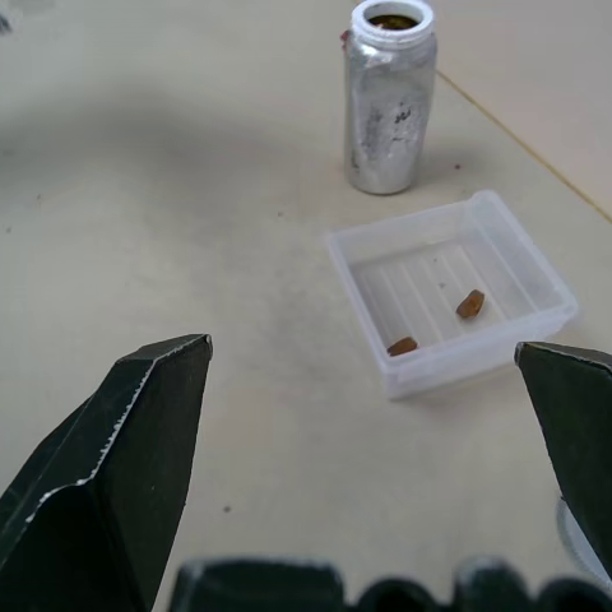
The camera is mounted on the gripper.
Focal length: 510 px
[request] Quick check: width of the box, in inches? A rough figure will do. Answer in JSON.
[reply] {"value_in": 5}
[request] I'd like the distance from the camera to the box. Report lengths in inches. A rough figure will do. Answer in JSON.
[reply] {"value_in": 12}
